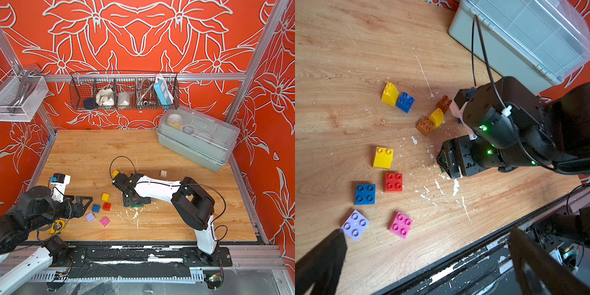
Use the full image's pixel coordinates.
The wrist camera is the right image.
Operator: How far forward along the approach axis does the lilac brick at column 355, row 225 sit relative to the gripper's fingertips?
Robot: 11.5 cm.
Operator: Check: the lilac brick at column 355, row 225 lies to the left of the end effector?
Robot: Yes.
